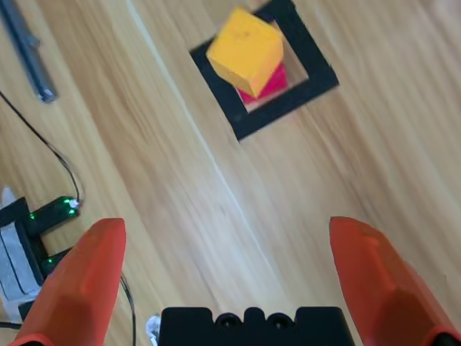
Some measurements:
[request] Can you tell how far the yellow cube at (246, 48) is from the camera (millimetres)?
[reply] Approx. 250 mm.
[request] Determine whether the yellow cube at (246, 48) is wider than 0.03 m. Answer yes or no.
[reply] Yes.
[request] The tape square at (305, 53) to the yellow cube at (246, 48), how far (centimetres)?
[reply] Approx. 9.5 cm.
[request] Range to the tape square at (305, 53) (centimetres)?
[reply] Approx. 31.9 cm.
